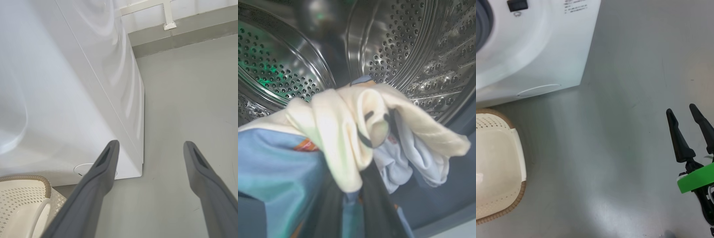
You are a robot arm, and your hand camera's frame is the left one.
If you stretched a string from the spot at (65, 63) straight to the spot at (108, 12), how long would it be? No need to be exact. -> 10 in
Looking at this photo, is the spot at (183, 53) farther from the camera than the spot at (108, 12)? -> yes
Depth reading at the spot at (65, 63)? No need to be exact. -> 8 in
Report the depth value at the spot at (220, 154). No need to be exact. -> 15 in
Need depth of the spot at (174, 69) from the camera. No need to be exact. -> 28 in
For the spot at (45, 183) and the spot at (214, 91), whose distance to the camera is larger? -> the spot at (214, 91)
